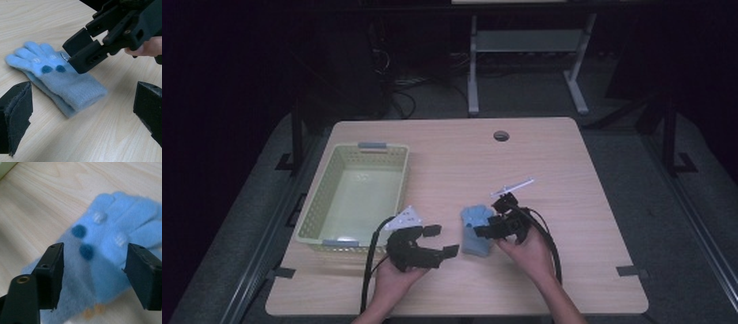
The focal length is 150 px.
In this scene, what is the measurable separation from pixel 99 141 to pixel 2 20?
254 millimetres

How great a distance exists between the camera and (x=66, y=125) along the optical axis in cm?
16.8

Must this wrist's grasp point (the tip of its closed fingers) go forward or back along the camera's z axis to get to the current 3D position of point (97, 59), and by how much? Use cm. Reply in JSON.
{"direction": "forward", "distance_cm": 5.0}

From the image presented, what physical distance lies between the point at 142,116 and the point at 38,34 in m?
0.23

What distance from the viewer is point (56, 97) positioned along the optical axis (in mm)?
172

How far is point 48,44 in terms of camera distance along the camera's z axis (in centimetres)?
23.5

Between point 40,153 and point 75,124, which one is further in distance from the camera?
point 75,124

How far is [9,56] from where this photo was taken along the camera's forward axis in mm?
192

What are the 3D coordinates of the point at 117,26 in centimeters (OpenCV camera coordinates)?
(3.7, -5.5, 15.0)

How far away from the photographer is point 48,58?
0.20 meters

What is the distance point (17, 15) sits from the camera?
280mm

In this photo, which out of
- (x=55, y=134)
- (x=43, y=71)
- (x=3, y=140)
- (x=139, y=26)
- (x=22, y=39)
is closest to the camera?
(x=3, y=140)

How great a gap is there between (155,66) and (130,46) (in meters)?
0.26

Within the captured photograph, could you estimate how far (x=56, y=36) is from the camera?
28.5 centimetres

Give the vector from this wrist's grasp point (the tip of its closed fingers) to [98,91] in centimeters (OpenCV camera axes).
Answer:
(2.1, 0.6, 7.6)

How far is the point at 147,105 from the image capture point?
89 mm

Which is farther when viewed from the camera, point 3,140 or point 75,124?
point 75,124

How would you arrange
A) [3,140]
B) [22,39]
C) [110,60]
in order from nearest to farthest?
[3,140] < [22,39] < [110,60]

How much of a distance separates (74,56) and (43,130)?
3.36 inches

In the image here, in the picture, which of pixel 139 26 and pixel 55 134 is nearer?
pixel 139 26

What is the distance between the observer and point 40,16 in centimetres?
31.3

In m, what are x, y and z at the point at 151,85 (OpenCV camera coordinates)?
(0.043, 0.003, 0.092)

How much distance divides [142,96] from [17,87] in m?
0.08

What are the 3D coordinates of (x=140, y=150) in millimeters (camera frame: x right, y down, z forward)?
(73, 86, 186)

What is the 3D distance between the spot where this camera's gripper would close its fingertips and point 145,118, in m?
0.05

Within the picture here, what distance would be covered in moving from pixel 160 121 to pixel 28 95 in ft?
0.25

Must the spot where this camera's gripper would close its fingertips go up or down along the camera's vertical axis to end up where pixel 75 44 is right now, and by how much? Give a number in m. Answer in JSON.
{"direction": "up", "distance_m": 0.058}
